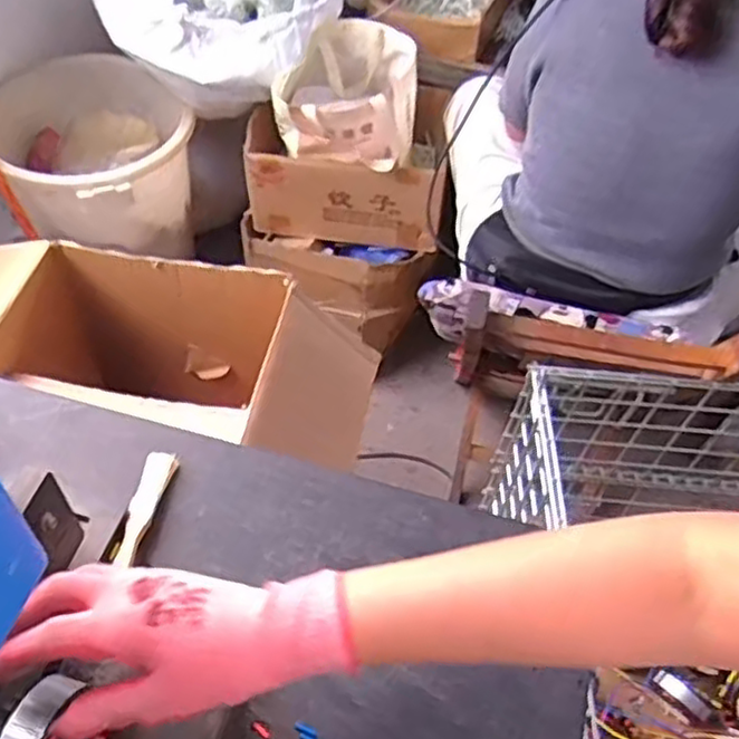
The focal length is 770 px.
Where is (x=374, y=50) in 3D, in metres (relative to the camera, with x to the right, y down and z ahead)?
(0.005, -0.541, 1.369)

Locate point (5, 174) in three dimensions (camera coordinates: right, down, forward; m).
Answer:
(-0.632, -0.335, 1.326)

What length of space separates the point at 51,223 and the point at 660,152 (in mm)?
1019

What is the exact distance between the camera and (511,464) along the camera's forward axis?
3.421 ft

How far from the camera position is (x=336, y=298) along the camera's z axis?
150.2 cm

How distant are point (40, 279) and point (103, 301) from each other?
0.12 m

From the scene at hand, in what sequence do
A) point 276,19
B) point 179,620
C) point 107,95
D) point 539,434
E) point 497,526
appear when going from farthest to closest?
point 107,95
point 276,19
point 539,434
point 497,526
point 179,620

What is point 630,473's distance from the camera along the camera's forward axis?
3.594 feet

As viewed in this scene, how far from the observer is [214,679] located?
1.167ft

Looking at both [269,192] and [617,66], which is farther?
[269,192]

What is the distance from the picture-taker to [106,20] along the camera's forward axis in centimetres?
138.1

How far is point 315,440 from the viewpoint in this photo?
1.21 m

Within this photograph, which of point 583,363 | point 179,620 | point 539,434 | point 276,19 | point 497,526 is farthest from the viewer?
point 276,19

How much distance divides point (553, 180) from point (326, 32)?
52.8 cm

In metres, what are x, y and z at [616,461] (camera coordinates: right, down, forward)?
(0.341, 0.130, 1.076)

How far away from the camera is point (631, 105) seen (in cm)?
93.6

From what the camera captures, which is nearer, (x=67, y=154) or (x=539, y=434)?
(x=539, y=434)

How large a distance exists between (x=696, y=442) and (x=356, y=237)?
0.73 m

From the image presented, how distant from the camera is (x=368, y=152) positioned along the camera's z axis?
132.8 centimetres

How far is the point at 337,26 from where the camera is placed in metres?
1.33

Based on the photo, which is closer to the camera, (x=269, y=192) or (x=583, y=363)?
(x=583, y=363)

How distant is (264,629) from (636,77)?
0.81 metres

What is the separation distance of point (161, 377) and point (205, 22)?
1.950 ft
